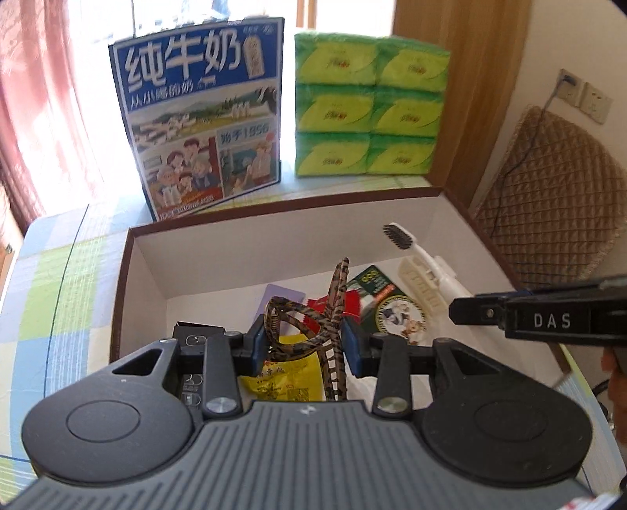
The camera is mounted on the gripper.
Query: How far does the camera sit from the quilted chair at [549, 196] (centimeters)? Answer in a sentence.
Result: The quilted chair at [549, 196] has a depth from the camera of 57.6 centimeters.
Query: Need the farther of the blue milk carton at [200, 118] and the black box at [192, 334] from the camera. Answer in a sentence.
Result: Between the blue milk carton at [200, 118] and the black box at [192, 334], the greater distance from the camera belongs to the blue milk carton.
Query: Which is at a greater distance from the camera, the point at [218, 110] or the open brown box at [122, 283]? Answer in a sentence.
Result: For the point at [218, 110] versus the open brown box at [122, 283], the deeper object is the point at [218, 110].
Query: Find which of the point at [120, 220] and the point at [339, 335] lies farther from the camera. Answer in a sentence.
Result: Measured from the camera, the farther of the point at [120, 220] and the point at [339, 335] is the point at [120, 220].
